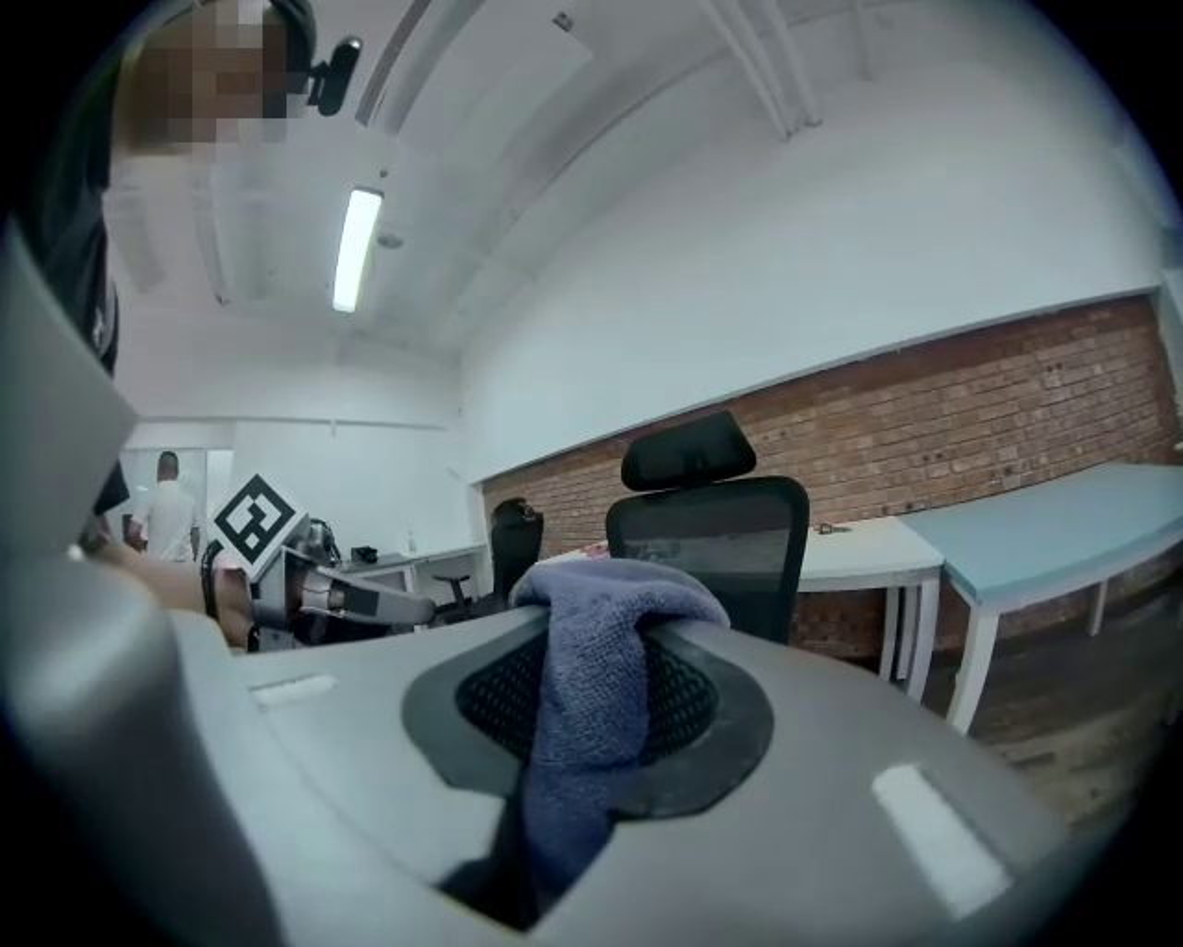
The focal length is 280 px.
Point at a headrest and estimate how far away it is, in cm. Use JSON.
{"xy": [699, 452], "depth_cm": 62.9}
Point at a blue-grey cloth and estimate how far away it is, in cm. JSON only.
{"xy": [594, 701], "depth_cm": 8.2}
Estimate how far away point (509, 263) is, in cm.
193.1
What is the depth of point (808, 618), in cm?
101.6
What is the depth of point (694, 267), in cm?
119.9
